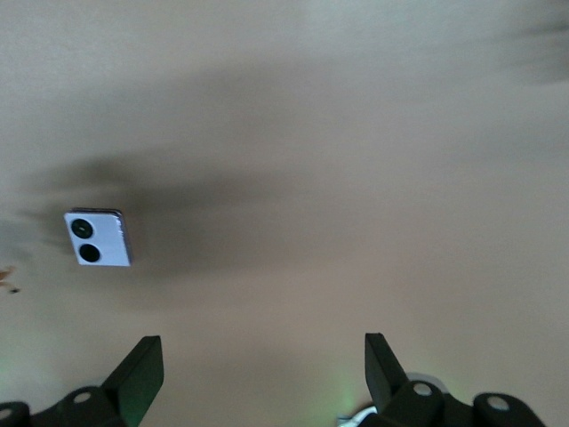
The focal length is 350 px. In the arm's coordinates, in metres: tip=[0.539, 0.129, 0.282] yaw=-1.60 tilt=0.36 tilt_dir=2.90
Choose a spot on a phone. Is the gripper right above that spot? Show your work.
Phone: pixel (99, 238)
Where the gripper would land: (293, 157)
Gap right in the image ~ -0.269 m
Gap up in the image ~ -0.114 m
Image right, in the arm's axes = (cos(yaw), sin(yaw)) = (cos(-1.60), sin(-1.60)) = (-0.029, -1.000)
Image up, in the arm's axes = (-sin(yaw), cos(yaw)) = (1.000, -0.029)
Move = gap right * image right + gap up * image up = -0.269 * (-0.029, -1.000) + (-0.114) * (1.000, -0.029) = (-0.106, 0.272) m
Goal = tip + move = (0.539, 0.129) + (-0.106, 0.272) = (0.433, 0.401) m
Length of the move = sqrt((-0.106)**2 + 0.272**2) = 0.292 m
Lined up (within 0.02 m)? 0.292 >= 0.02, so no
